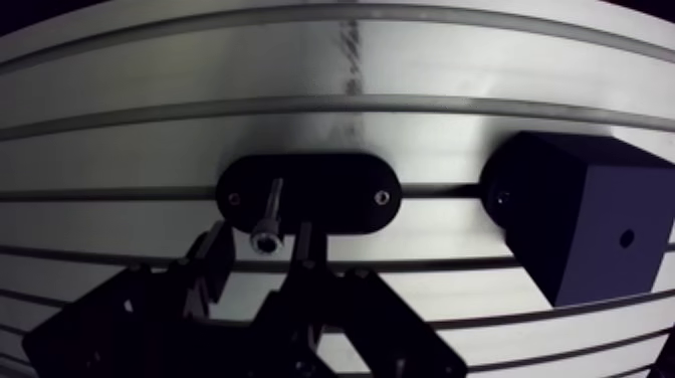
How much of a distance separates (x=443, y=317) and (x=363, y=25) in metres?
0.194

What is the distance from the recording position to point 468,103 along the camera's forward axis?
0.675 ft

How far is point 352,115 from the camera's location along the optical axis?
0.204 metres

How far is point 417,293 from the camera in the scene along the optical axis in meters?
0.244

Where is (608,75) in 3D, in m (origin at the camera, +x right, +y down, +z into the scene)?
(0.173, -0.078, 0.188)

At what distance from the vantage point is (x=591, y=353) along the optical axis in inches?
10.60

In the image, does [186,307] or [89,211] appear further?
[89,211]

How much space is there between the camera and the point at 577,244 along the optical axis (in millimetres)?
151

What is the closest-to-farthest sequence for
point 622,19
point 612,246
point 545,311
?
point 612,246, point 622,19, point 545,311

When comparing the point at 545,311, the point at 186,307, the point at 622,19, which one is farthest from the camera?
the point at 545,311

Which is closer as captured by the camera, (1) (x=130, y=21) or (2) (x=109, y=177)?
(1) (x=130, y=21)

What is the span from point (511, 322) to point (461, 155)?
138mm

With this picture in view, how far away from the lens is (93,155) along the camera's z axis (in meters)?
0.215

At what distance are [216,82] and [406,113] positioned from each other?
0.347ft

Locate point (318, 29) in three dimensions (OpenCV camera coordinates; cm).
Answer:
(-0.8, -8.9, 18.8)

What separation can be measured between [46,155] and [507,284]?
335 mm

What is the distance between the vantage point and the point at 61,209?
230 millimetres

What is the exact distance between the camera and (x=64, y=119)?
213 mm

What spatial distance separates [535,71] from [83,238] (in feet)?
1.048

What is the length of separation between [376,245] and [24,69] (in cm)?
27.2

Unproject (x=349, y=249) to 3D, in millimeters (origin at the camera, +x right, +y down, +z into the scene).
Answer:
(9, 30, 233)

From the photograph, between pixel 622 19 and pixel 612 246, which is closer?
pixel 612 246

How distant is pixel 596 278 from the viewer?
158 millimetres
